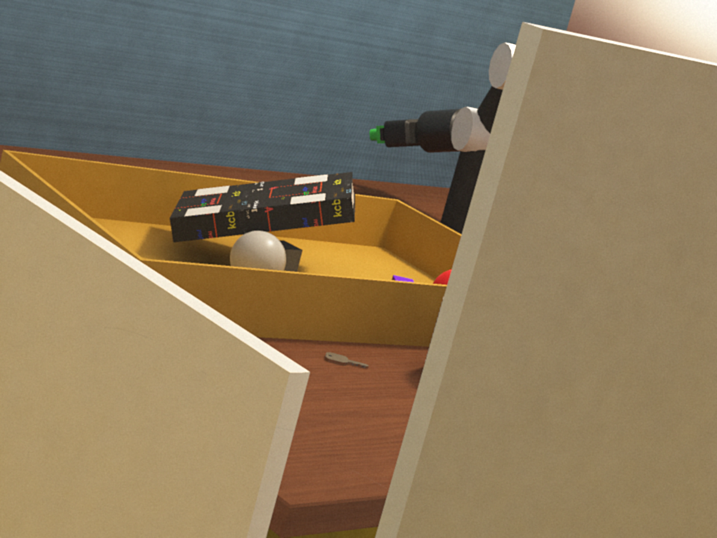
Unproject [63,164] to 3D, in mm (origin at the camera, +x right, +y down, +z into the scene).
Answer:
(-364, -130, 1855)

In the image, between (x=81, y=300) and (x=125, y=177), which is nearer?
(x=81, y=300)

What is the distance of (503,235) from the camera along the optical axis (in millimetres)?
1054

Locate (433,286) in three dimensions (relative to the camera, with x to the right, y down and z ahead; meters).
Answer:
(0.086, 0.020, 1.719)

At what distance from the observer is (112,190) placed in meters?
1.903

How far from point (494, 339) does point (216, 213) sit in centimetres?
75.8

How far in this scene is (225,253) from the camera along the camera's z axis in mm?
1903

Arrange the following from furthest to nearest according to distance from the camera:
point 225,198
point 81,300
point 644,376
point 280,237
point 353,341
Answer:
point 280,237, point 225,198, point 353,341, point 81,300, point 644,376

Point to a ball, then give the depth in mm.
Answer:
[258,252], 1752 mm

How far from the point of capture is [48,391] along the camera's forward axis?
1391 mm

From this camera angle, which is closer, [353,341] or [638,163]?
[638,163]

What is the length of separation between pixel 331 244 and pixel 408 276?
0.433ft

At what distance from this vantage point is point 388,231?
2.163 meters

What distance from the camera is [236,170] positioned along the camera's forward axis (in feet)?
8.022

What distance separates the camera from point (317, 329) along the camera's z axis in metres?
1.650

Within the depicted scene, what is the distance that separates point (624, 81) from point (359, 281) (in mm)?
627

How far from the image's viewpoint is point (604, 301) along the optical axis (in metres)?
1.157

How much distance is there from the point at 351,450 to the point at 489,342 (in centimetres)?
30.8
